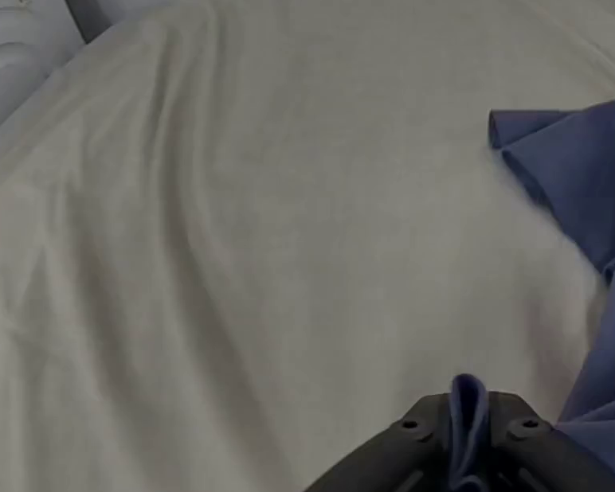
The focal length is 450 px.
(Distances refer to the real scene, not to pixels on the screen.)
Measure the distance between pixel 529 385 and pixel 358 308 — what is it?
0.089m

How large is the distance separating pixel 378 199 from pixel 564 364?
0.463ft

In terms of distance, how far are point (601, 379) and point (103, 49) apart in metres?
0.884

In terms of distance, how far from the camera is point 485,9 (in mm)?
391

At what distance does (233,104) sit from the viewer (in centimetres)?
40.2

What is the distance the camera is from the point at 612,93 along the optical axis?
250mm

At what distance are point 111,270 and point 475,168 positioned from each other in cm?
25.1

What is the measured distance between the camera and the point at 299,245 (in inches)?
10.26

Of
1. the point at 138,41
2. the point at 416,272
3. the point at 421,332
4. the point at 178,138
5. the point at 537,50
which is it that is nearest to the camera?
the point at 421,332

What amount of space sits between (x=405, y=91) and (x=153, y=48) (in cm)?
45.1

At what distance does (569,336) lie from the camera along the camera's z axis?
169mm

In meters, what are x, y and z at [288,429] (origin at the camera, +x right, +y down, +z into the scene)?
(-0.012, 0.080, 0.194)

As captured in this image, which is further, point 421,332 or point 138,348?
point 138,348

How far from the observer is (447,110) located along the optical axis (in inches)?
11.66

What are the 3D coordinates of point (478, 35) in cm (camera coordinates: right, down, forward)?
(14.5, -19.1, 35.8)

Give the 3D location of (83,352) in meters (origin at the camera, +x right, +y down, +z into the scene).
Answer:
(-0.145, 0.067, 0.270)

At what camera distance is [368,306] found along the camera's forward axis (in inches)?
8.61

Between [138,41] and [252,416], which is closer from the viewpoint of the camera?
[252,416]

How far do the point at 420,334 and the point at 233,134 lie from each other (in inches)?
9.43

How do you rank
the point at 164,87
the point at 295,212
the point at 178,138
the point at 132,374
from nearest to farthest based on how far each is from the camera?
the point at 132,374, the point at 295,212, the point at 178,138, the point at 164,87

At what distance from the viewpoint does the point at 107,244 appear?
0.330 meters

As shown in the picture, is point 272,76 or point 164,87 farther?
point 164,87

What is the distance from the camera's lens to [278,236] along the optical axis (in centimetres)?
27.1
